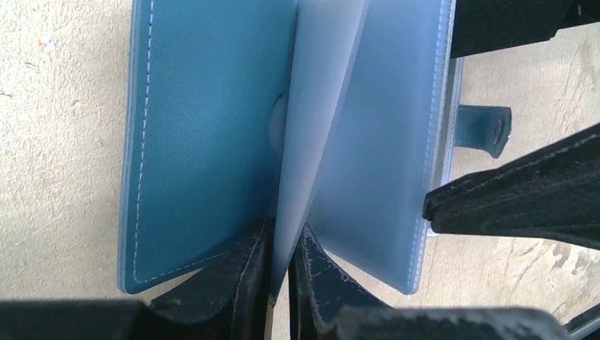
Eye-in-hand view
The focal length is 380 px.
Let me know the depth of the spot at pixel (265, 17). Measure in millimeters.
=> About 122 mm
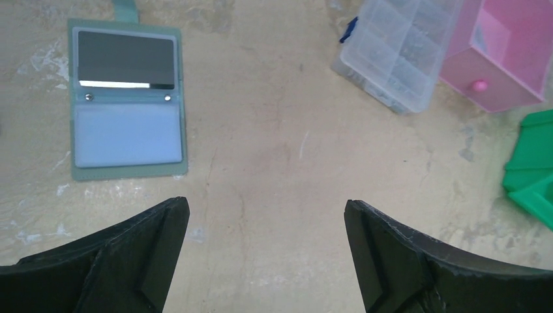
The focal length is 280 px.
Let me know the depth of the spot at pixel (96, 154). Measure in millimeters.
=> About 266 mm
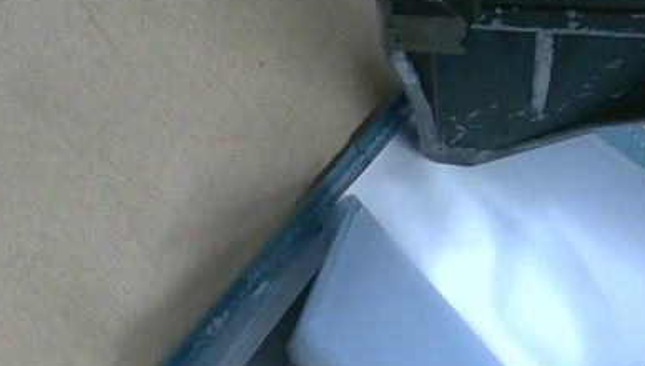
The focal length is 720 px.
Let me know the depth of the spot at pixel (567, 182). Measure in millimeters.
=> About 191 mm
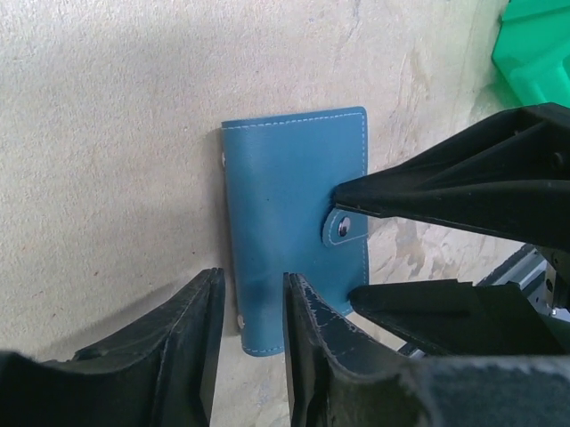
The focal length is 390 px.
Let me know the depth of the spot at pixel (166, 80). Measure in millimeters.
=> About 147 mm
